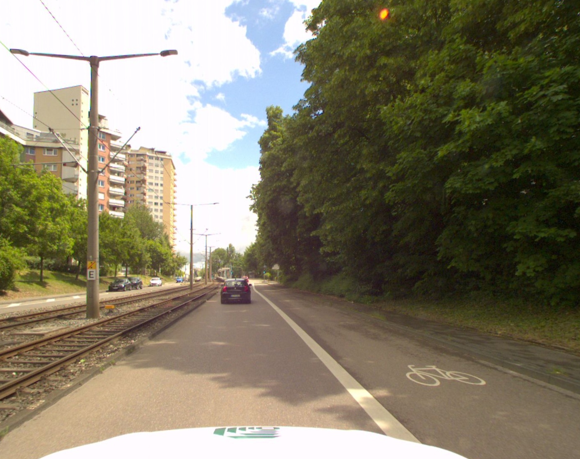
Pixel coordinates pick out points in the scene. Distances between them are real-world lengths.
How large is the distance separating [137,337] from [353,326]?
623 cm

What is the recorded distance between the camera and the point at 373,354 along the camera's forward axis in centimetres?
770

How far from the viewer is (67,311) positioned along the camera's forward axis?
17.5 m

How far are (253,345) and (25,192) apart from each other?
28.4 metres

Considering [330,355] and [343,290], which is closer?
[330,355]

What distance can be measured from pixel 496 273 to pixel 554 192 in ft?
21.7

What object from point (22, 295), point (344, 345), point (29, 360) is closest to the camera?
point (29, 360)

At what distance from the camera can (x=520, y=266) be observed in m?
10.5

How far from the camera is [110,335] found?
414 inches

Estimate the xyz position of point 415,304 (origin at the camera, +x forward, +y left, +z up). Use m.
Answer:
(16.48, -4.79, -2.97)

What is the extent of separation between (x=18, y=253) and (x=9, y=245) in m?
2.25

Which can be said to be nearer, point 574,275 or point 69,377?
point 69,377

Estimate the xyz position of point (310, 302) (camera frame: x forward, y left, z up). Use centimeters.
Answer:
(2281, -102, -408)

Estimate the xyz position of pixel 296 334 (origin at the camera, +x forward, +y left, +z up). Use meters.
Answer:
(10.46, -0.11, -2.71)

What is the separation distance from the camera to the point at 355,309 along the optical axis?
53.8 feet

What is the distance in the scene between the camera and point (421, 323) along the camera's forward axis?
11.9 metres

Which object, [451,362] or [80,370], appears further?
[451,362]

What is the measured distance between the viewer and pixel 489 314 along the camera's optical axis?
39.1 feet

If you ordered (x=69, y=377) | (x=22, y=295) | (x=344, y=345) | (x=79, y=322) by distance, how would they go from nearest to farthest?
1. (x=69, y=377)
2. (x=344, y=345)
3. (x=79, y=322)
4. (x=22, y=295)

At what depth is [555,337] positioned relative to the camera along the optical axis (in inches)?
342

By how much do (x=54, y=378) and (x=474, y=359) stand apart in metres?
7.07

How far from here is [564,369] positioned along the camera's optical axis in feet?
19.7

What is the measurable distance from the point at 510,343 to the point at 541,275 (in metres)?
3.20
